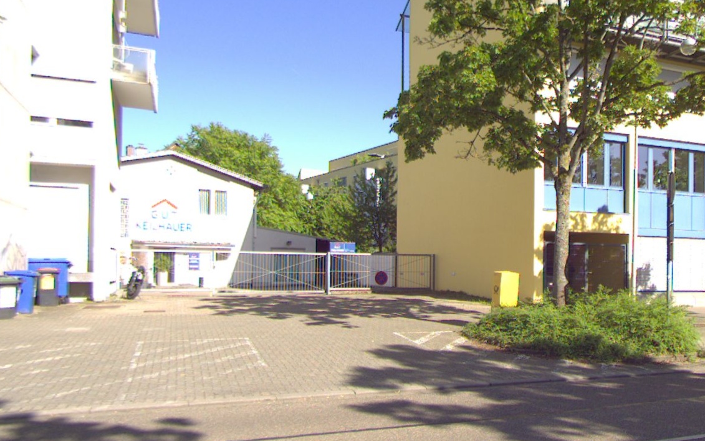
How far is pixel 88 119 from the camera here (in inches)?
832

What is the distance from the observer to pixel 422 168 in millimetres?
29475

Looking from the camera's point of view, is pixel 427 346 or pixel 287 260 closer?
pixel 427 346

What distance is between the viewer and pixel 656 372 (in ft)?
29.6

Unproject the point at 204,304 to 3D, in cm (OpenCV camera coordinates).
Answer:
(-425, 238, 1883)

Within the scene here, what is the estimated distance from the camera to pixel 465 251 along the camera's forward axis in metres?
24.6

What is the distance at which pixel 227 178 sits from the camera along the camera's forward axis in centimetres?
3960

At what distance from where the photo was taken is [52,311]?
16.1 m

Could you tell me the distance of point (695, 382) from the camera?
819cm

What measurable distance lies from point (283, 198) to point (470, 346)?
137 ft

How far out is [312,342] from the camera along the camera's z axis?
11.7 meters

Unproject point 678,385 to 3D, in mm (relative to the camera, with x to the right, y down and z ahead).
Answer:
(4478, 2181, 7788)

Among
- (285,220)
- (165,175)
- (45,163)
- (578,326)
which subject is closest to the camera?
(578,326)

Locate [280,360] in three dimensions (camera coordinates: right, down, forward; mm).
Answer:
(-1121, 2143, 9958)

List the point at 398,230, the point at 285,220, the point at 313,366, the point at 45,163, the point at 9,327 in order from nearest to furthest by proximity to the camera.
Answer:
the point at 313,366 < the point at 9,327 < the point at 45,163 < the point at 398,230 < the point at 285,220

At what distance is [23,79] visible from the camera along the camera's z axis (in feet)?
63.7

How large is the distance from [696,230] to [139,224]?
29.3 m

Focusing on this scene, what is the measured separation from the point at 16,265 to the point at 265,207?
110ft

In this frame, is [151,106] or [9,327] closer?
[9,327]

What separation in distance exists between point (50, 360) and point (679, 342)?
10610mm

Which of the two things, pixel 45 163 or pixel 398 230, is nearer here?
pixel 45 163

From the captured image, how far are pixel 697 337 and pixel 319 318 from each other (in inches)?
349

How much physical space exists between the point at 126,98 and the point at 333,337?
1665 cm
